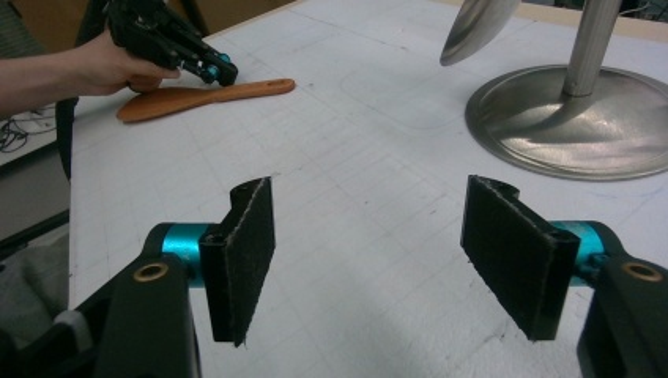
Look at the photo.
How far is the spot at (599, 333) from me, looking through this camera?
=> 6.3 cm
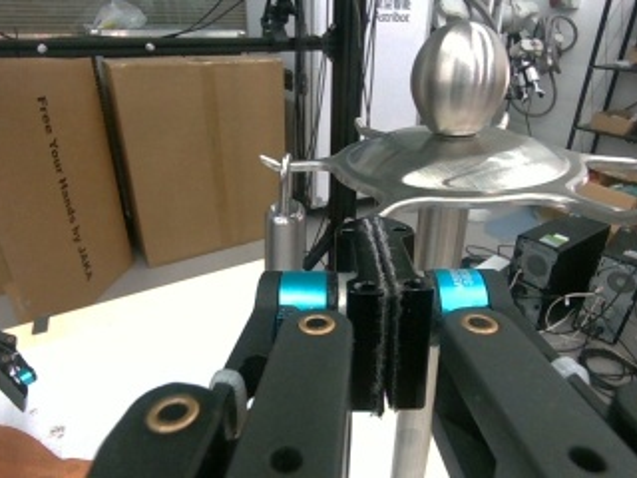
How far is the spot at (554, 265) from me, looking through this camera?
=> 150.5 cm
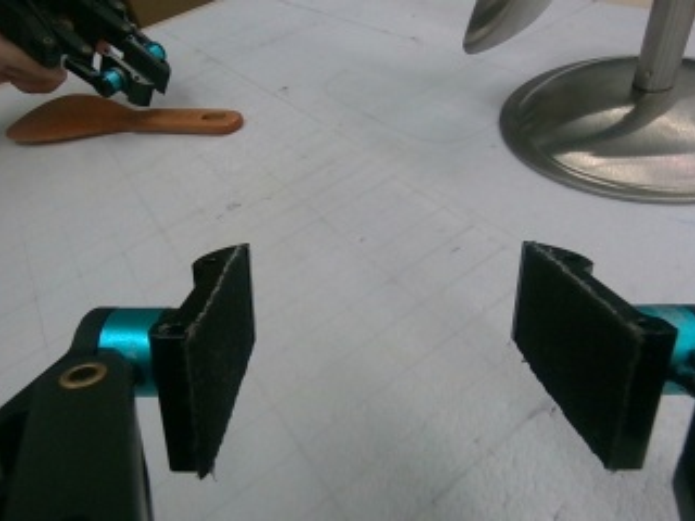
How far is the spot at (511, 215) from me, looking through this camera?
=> 22.2 cm
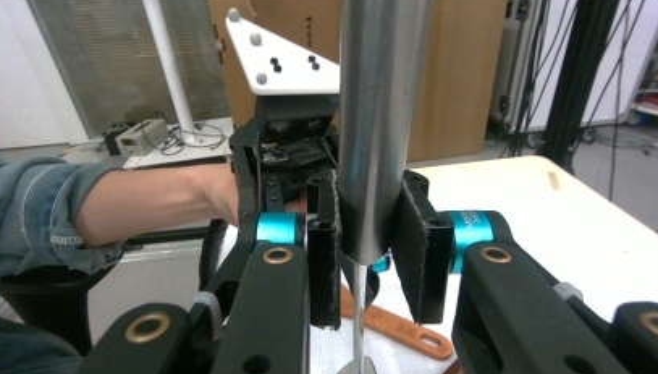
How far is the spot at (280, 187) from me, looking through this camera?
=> 21.4 cm
